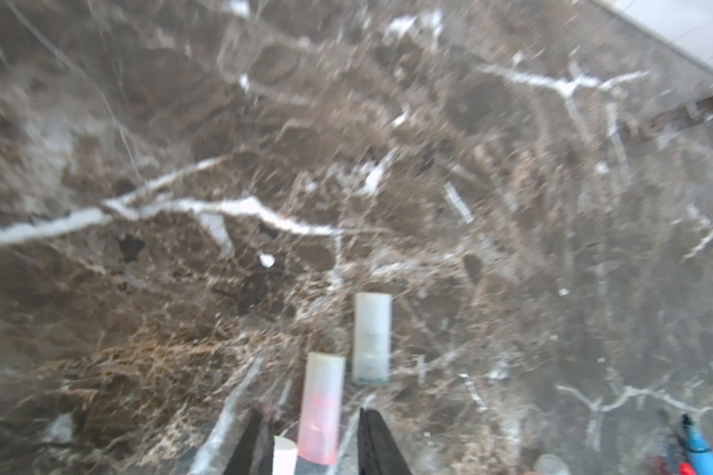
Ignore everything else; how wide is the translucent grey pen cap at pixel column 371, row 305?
0.6 inches
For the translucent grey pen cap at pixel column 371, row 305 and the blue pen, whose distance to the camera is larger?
the blue pen
